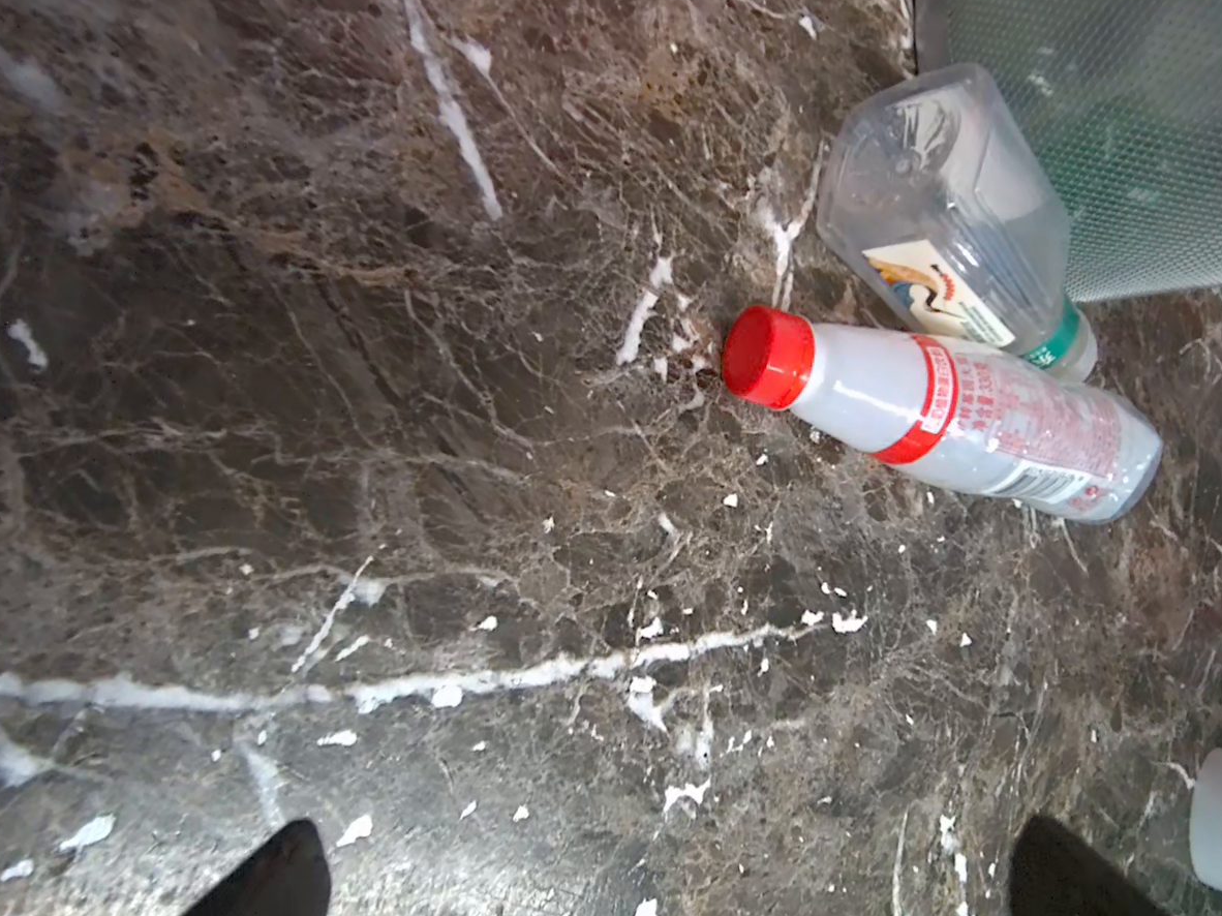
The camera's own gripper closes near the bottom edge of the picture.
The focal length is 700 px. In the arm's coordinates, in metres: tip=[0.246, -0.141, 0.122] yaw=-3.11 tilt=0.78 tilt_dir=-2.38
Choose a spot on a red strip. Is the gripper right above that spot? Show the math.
Red strip: at (941, 398)
Going straight down, the gripper lands at: (403, 673)
Gap right in the image ≈ 0.167 m
Gap up in the image ≈ 0.074 m
Image right, in the arm's axes = (cos(yaw), sin(yaw)) = (cos(-3.11), sin(-3.11)) = (-1.000, -0.032)
Image up, in the arm's axes = (-sin(yaw), cos(yaw)) = (0.032, -1.000)
Move = gap right × image right + gap up × image up = 0.167 × (-1.000, -0.032) + 0.074 × (0.032, -1.000) = (-0.165, -0.079) m
Goal = tip + move = (0.246, -0.141) + (-0.165, -0.079) = (0.081, -0.220) m
Distance to move = √((-0.165)² + (-0.079)²) = 0.183 m
Lined up (within 0.02 m)? 0.183 ≥ 0.02, so no
